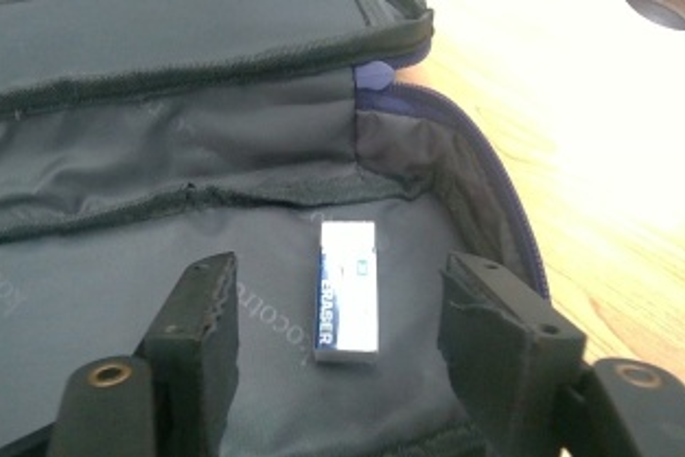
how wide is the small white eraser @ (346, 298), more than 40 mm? no
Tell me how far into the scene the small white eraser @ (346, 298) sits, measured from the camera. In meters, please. The depth is 0.139 m.
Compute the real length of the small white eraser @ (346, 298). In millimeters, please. 44 mm.
